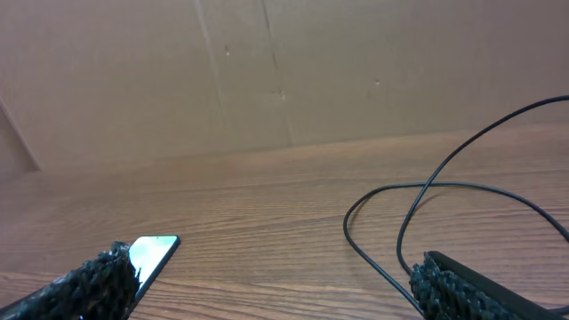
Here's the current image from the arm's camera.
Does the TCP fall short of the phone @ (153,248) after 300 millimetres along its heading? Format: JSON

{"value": false}

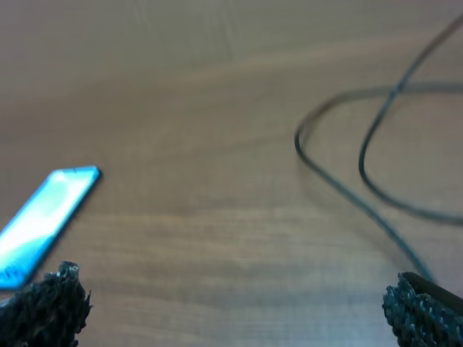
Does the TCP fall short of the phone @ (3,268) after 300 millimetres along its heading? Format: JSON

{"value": false}

